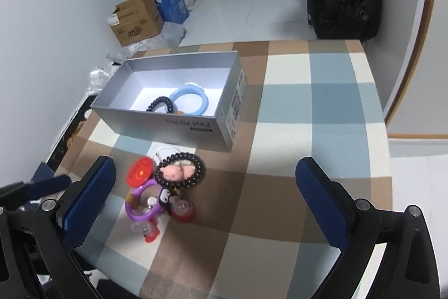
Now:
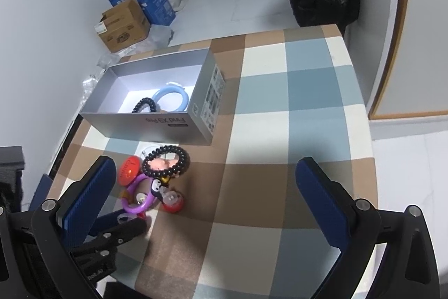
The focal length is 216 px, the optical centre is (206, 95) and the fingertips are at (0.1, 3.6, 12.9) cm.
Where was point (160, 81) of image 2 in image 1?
[179, 80]
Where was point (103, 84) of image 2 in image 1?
[117, 78]
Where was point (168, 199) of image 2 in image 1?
[178, 208]
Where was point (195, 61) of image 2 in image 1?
[220, 63]
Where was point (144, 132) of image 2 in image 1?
[159, 132]
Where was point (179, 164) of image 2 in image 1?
[195, 176]
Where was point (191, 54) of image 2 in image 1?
[215, 56]
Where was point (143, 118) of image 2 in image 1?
[163, 119]
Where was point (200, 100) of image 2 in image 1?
[226, 105]
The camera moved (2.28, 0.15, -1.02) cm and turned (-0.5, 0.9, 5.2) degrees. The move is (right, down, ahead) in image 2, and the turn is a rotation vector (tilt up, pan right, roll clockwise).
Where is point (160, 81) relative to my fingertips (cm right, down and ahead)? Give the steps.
In image 1: (179, 80)
Lens distortion: small
Corrected for the turn = (179, 80) rotated by (0.5, -0.9, -5.2) degrees = (174, 81)
Parallax in x = 174 − 160 = 14 px
Pixels from centre = 174 − 206 = -32 px
Depth = (focal length × move right − pixels from centre × move ahead) / parallax = (216 × 2.28 − (-32) × (-1.02)) / 14 = (492.48 − 32.64) / 14 = 459.84 / 14 = 32.8 cm
Right of the camera ≈ -7.1 cm
Down from the camera ≈ -2.3 cm
Offset = (right, down, depth) − fingertips = (-7.1, -2.3, 32.8) − (0.1, 3.6, 12.9) = (-7.2, -5.9, 19.9) cm
Between the fingers? no
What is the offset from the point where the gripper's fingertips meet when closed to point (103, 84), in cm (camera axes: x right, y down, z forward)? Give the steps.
In image 1: (117, 78)
Lens distortion: too large to triangulate
Estimated depth ≈ 31.2 cm
Right of the camera ≈ -16.3 cm
Down from the camera ≈ -1.8 cm
Offset = (right, down, depth) − fingertips = (-16.3, -1.8, 31.2) − (0.1, 3.6, 12.9) = (-16.4, -5.4, 18.3) cm
Between the fingers? no
